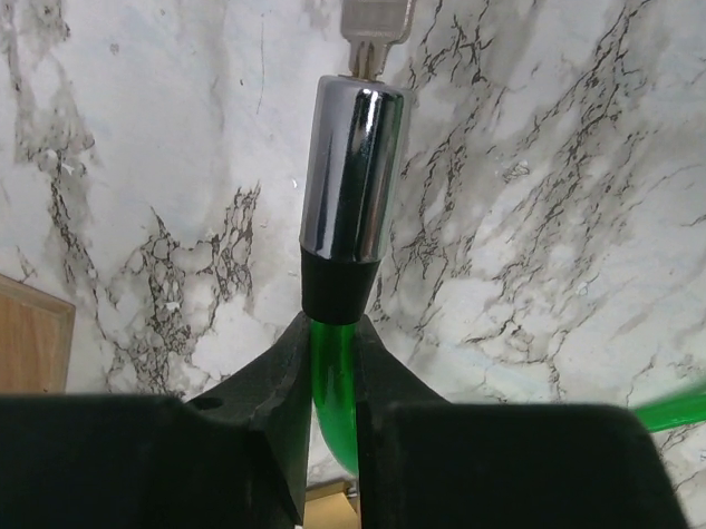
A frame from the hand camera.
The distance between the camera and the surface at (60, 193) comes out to 22.1 cm.
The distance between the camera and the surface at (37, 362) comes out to 26.9 cm.
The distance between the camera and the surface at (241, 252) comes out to 22.3 cm.
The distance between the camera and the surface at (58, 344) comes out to 26.3 cm.
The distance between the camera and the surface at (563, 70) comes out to 16.7 cm.
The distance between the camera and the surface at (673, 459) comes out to 25.3 cm.
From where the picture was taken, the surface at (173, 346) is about 26.1 cm away.
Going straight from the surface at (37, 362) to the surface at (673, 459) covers 38.9 cm.
